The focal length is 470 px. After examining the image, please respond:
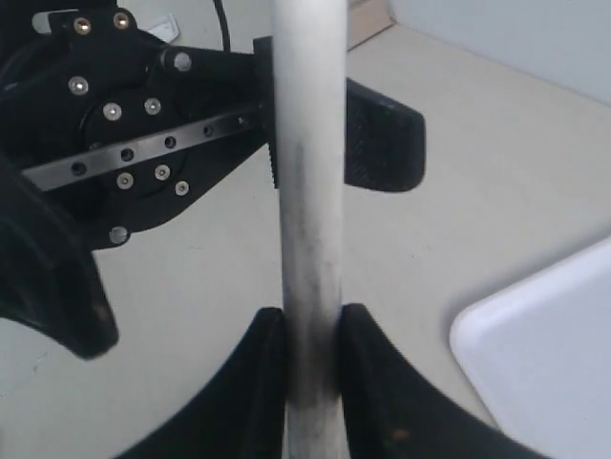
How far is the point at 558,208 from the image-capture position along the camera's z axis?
0.388 metres

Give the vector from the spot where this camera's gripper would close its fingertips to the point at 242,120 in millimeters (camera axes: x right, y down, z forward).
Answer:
(-25, -68, 56)

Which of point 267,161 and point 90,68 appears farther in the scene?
point 267,161

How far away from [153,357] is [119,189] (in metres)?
0.321

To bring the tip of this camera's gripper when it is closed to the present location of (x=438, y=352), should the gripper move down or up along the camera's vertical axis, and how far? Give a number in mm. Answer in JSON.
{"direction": "down", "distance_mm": 68}

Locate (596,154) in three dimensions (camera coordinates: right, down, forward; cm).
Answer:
(25.4, -4.9, 41.3)

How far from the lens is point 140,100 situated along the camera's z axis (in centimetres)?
16.5

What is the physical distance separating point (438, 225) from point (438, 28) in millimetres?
330

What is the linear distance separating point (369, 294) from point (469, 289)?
3.14 inches

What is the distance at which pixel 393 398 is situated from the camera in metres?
0.076

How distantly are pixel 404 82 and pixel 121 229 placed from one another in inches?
19.98

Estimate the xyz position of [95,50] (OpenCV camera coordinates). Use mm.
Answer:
(-69, -53, 157)

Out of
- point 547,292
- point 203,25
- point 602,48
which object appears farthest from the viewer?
point 203,25

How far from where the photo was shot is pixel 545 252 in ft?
1.197

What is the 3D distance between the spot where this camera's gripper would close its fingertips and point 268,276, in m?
0.342

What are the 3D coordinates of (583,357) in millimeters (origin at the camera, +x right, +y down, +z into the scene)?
(178, 93, 303)

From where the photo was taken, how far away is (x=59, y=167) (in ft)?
0.495

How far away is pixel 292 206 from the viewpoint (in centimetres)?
9.5

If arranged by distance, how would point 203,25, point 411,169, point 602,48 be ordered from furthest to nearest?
point 203,25
point 602,48
point 411,169

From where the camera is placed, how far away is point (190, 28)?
1113 mm

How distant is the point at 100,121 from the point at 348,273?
298mm

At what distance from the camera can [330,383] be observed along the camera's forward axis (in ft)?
0.346

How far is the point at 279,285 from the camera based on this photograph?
0.446 meters

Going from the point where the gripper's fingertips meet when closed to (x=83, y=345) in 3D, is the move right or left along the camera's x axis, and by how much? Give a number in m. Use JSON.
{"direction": "left", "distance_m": 0.045}

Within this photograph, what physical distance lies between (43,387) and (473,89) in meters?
0.554

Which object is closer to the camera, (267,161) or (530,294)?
(530,294)

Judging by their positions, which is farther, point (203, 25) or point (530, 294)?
point (203, 25)
